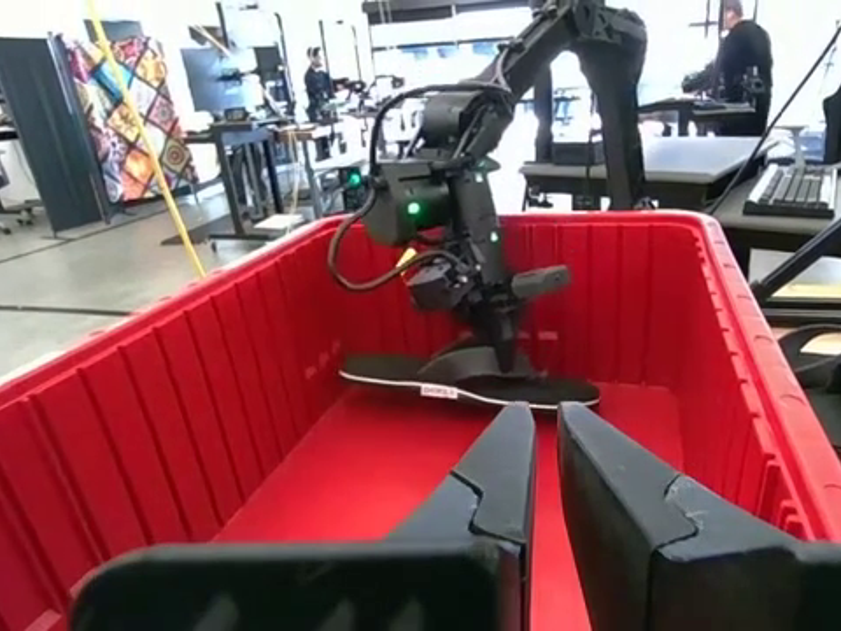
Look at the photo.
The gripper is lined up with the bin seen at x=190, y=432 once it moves 246 mm left and 175 mm down.
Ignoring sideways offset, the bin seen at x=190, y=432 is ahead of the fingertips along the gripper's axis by 285 mm.
